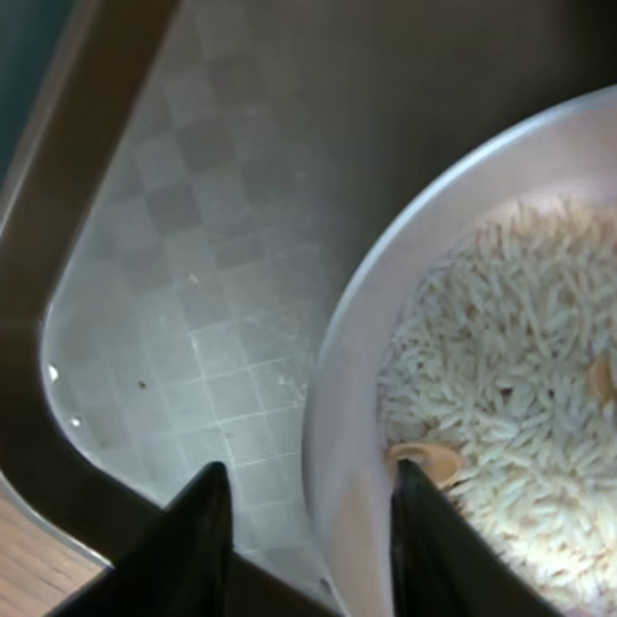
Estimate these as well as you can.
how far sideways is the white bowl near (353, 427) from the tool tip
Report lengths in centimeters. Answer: Roughly 1.0 cm right.
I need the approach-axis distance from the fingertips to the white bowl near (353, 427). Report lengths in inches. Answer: 0.9 in forward.
